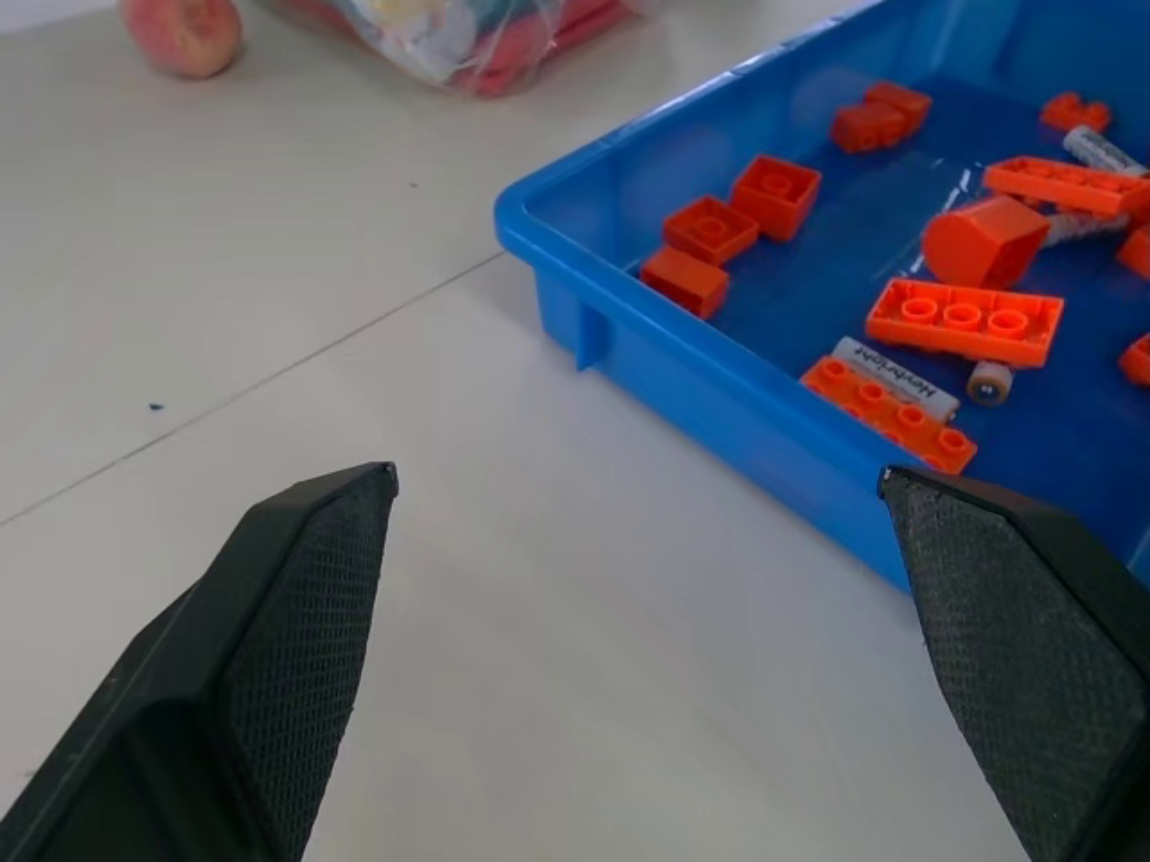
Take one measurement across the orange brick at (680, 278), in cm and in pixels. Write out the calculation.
Real span ≈ 3.4 cm
Edges: (647, 261), (724, 300)
Span in the image = sqrt((724 - 647)^2 + (300 - 261)^2) = 86 px
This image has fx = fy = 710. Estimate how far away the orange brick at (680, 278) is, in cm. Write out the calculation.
Distance = focal length * real span / span in the image = 710 * 3.4 / 86 = 28.1 cm
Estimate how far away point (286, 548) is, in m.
0.07
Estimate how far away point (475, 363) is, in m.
0.27
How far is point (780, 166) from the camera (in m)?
0.30
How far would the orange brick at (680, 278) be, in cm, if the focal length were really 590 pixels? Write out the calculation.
Distance = focal length * real span / span in the image = 590 * 3.4 / 86 = 23.3 cm
